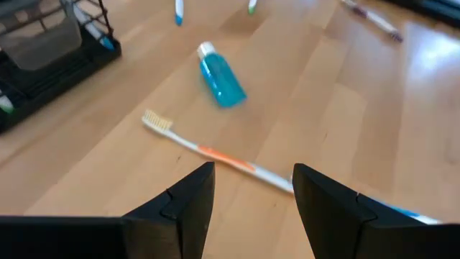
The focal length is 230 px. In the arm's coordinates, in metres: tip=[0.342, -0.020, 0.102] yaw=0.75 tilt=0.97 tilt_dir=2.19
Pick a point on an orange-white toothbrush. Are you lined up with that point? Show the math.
Orange-white toothbrush: pixel (154, 121)
Going straight down, the gripper lands at: (221, 227)
Error right in the image ≈ -0.072 m
Error up in the image ≈ 0.096 m
Image right, in the arm's axes = (cos(yaw), sin(yaw)) = (cos(0.75), sin(0.75)) = (0.732, 0.682)
Image up, in the arm's axes = (-sin(yaw), cos(yaw)) = (-0.682, 0.732)
Move = error right · image right + error up · image up = -0.072 · (0.732, 0.682) + 0.096 · (-0.682, 0.732) = (-0.118, 0.021) m
Target = tip + move = (0.342, -0.020) + (-0.118, 0.021) = (0.224, 0.001) m
Length of the move = √((-0.118)² + 0.021²) = 0.120 m
Lined up (within 0.02 m)? 0.120 ≥ 0.02, so no
